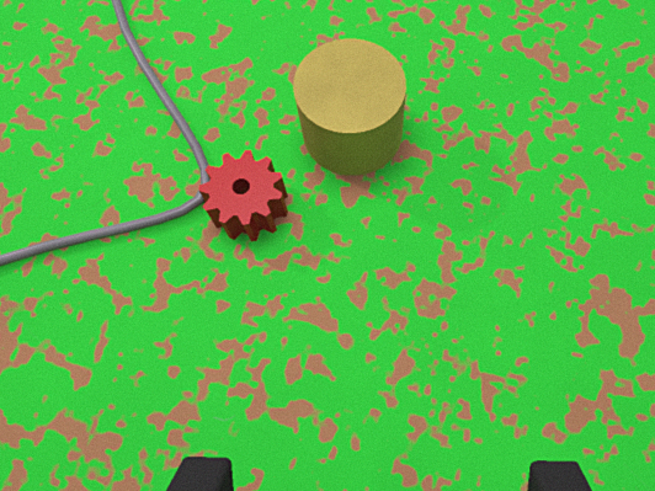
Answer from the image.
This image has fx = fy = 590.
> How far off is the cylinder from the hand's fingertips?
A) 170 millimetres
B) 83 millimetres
A
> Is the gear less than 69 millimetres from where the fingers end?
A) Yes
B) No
B
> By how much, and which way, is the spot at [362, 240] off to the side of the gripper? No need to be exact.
left 10 millimetres
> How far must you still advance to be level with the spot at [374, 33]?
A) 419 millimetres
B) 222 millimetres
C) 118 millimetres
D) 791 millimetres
B
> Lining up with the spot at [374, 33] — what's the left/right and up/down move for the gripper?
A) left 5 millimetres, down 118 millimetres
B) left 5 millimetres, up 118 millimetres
B
